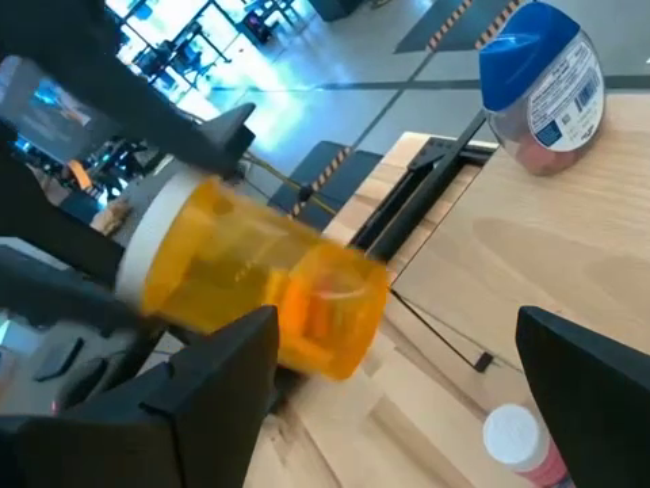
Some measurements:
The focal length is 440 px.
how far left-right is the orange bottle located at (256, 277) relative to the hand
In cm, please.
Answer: 4.1 left
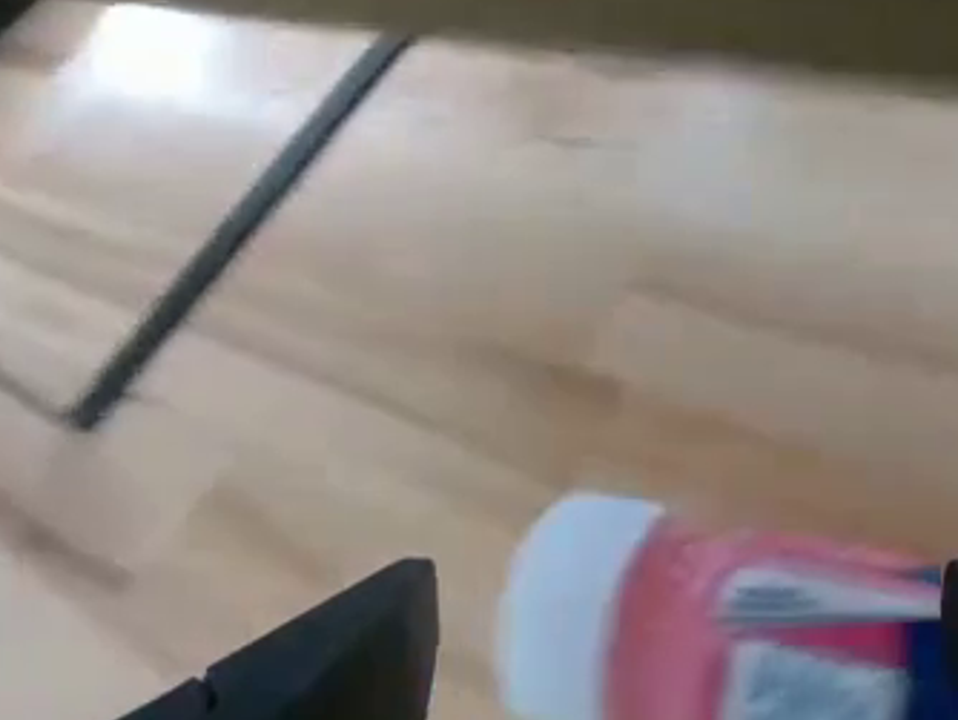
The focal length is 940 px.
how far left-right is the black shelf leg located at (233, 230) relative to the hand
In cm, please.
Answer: 11.5 left
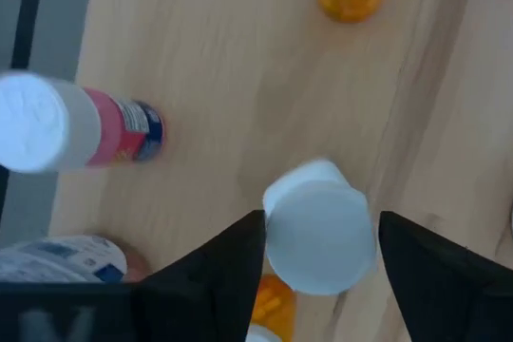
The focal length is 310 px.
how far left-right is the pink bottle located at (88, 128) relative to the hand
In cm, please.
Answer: 9.6 left
